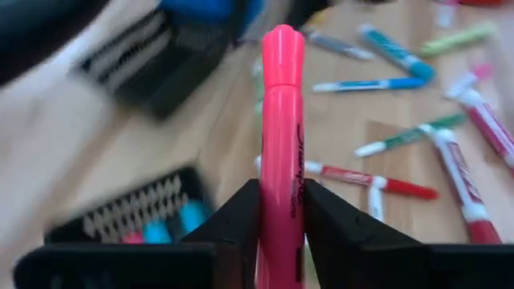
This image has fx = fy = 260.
Should a rope on the green marker at (x=407, y=136) be pulled leftwards to centre it in the frame?
yes

Sweeping a ruler's edge bottom-to-top across the picture, which object does it meet first, the light-blue marker at (x=386, y=46) or the pink marker at (x=283, y=185)?
the pink marker

Swiping the green marker at (x=407, y=136) away from the gripper: right or left, from the camera's view?
right

In a depth map coloured red for near and blue for far, would the green marker at (x=407, y=136) be redder than the pink marker at (x=283, y=185)?
no

Should the camera pan left to bring the light-blue marker at (x=386, y=46) to the centre of the shot?
no

If the gripper moved a little to the right in this view, would it get closer to the light-blue marker at (x=386, y=46)?
yes

